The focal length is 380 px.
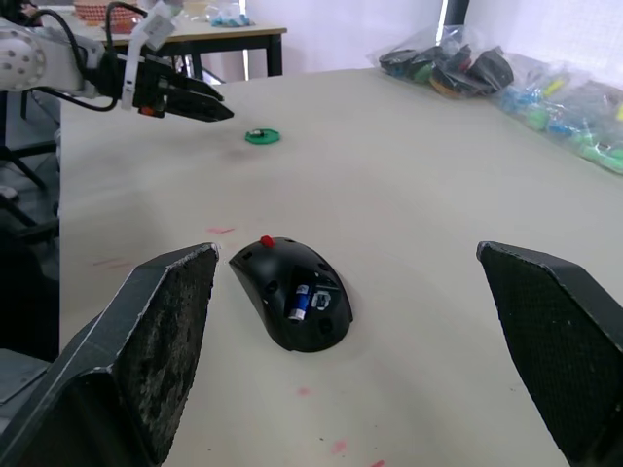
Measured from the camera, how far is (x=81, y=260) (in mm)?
311

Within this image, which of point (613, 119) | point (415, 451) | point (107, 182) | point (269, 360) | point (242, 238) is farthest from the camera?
point (613, 119)

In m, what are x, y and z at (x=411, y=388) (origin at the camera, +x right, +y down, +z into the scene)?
(0.058, 0.091, 0.218)

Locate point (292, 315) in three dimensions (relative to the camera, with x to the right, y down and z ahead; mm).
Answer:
(-11, 53, 239)

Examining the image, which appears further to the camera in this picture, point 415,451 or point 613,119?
point 613,119

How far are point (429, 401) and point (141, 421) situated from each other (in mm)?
187

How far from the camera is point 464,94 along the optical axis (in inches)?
27.68

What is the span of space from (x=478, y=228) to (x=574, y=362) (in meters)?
0.309

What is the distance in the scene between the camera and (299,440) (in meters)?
0.194

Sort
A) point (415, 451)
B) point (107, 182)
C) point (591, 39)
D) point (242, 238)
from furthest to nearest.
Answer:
point (591, 39), point (107, 182), point (242, 238), point (415, 451)

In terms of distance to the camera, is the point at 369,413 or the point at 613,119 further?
the point at 613,119

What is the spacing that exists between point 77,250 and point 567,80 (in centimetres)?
71.4

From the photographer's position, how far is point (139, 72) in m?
0.400

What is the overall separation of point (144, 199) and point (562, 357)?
1.269 ft

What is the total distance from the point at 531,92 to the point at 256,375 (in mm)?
638

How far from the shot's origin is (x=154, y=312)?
0.066 meters

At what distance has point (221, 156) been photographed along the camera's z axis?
0.477 m

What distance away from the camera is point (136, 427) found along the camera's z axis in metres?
0.060

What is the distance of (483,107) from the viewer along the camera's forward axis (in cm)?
66.3

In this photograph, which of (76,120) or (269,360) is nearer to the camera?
(269,360)

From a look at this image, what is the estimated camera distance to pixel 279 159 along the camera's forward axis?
0.473m

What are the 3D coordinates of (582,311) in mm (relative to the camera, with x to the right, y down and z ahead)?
(47, 14, 64)

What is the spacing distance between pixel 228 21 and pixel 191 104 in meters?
1.128
